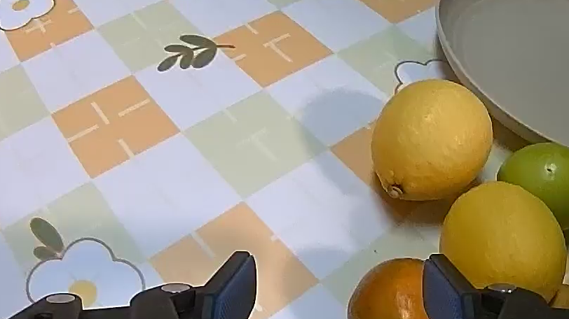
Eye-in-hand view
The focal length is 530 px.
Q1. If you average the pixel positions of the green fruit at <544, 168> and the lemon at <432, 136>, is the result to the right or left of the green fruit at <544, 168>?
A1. Left

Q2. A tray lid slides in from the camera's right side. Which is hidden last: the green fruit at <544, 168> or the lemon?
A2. The lemon

